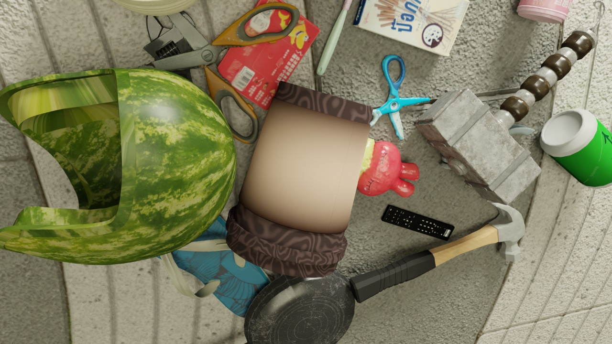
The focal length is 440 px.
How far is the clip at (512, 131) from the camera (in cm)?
74.2
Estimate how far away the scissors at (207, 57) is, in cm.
57.0
